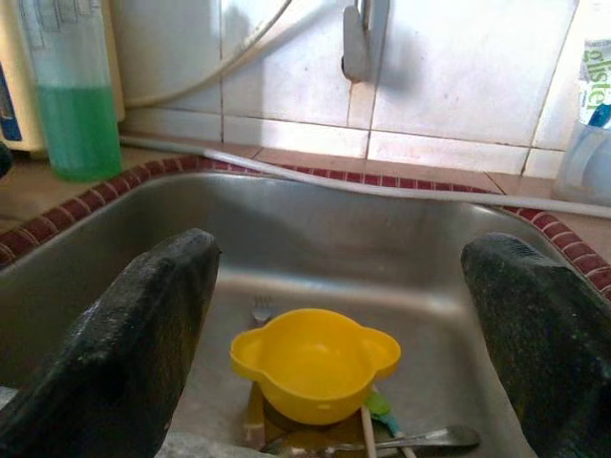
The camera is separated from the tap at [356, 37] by 0.372 m.
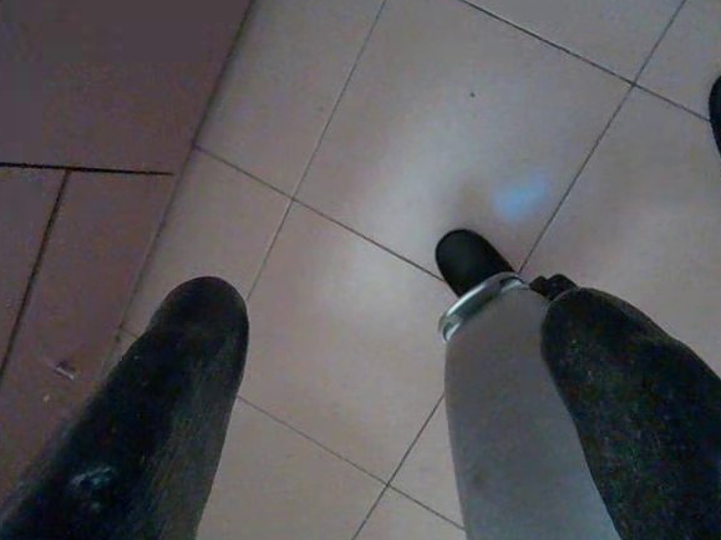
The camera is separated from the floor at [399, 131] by 0.619 m.
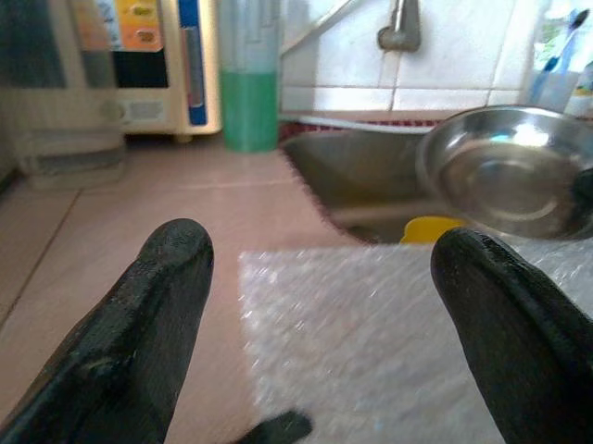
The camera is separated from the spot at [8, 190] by 0.289 m.
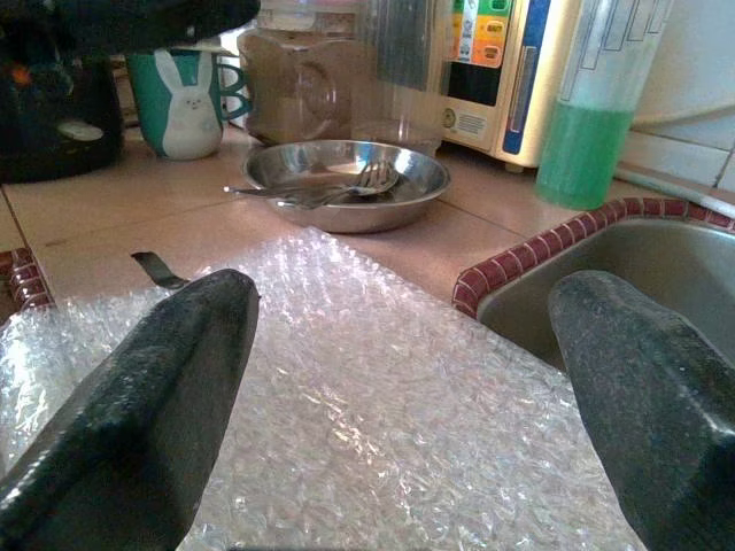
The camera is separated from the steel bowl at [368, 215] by 0.312 m.
